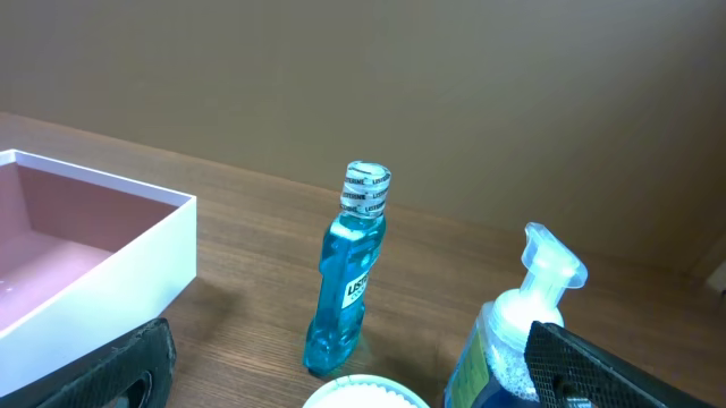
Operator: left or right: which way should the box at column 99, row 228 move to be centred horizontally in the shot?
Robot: right
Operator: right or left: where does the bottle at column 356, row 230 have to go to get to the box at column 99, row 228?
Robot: left
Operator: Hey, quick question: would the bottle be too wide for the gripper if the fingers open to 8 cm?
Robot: no
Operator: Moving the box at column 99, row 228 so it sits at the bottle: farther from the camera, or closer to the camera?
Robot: closer
